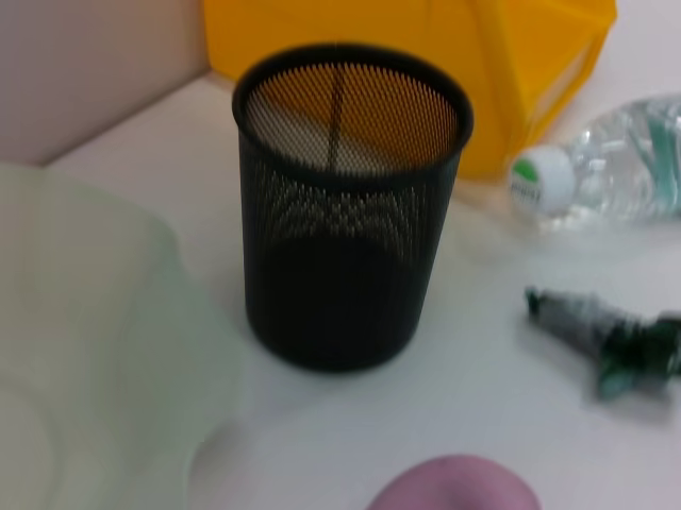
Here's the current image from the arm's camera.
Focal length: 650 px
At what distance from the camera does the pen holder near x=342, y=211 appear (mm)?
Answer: Approx. 207 millimetres
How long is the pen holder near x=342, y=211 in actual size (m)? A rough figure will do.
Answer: Approx. 0.13 metres
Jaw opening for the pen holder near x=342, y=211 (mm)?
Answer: Approx. 75 millimetres
